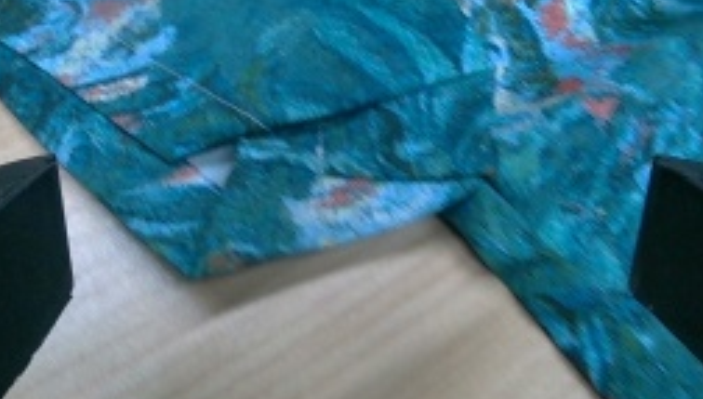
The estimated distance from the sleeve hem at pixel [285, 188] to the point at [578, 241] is 6 cm.
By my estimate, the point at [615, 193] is 14 cm from the camera.
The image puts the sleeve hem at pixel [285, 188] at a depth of 13 cm.
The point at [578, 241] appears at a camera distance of 14 cm.
